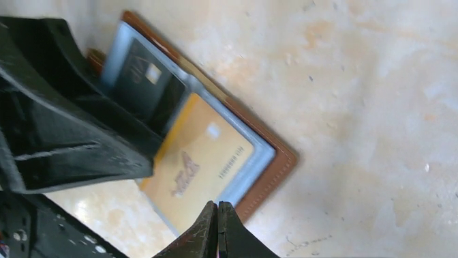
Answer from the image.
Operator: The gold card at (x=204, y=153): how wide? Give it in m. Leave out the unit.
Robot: 0.053
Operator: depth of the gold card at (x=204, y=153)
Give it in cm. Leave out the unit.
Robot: 18.8
